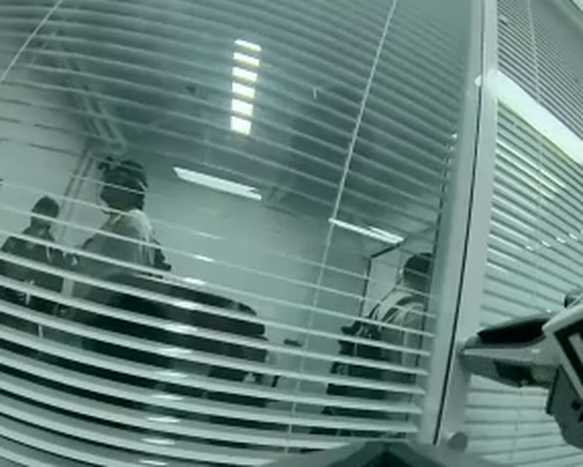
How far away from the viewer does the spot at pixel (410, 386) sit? The spot at pixel (410, 386) sits about 30.1 centimetres away.
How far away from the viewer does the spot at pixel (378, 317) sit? The spot at pixel (378, 317) sits about 31.9 centimetres away.
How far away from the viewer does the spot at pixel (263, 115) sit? The spot at pixel (263, 115) sits about 35.6 centimetres away.
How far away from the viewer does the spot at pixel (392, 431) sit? The spot at pixel (392, 431) sits about 28.1 centimetres away.
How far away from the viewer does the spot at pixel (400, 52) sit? The spot at pixel (400, 52) sits about 42.3 centimetres away.
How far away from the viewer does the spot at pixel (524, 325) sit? The spot at pixel (524, 325) sits about 24.5 centimetres away.
